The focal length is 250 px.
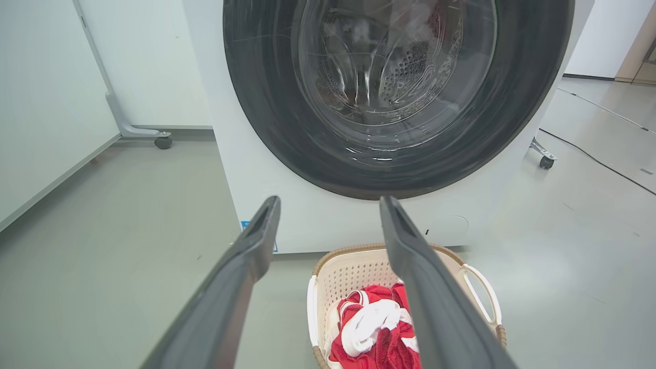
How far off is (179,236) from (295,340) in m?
0.475

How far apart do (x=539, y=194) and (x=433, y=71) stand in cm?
86.3

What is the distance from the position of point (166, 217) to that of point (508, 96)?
3.084ft

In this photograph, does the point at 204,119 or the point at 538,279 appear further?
the point at 204,119

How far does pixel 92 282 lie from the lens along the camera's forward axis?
0.585 m

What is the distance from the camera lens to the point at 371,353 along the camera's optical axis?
0.418m

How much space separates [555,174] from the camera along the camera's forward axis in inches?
42.47

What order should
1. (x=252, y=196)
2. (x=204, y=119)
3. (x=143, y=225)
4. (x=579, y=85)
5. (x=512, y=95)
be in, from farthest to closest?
(x=579, y=85)
(x=204, y=119)
(x=143, y=225)
(x=252, y=196)
(x=512, y=95)

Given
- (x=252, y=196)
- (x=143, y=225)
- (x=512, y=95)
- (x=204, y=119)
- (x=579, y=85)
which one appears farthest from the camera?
(x=579, y=85)

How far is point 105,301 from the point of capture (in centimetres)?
55.2

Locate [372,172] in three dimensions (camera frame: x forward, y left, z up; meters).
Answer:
(0.464, -0.082, 0.043)

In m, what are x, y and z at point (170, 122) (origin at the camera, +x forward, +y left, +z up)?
(1.201, 0.783, 0.361)

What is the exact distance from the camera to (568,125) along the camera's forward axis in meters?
1.501

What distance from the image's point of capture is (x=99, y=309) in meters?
0.534

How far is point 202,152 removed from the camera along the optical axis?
1155mm

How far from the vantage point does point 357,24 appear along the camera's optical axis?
37.8 cm

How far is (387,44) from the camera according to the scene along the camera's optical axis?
40.1cm

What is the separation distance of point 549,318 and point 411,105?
1.914ft

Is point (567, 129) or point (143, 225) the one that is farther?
point (567, 129)

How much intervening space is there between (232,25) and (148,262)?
63.1cm

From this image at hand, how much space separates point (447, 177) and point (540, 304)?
43.0cm

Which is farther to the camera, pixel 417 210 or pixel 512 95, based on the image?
pixel 417 210

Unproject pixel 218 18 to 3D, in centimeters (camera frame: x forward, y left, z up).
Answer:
(33.4, 15.3, 24.7)
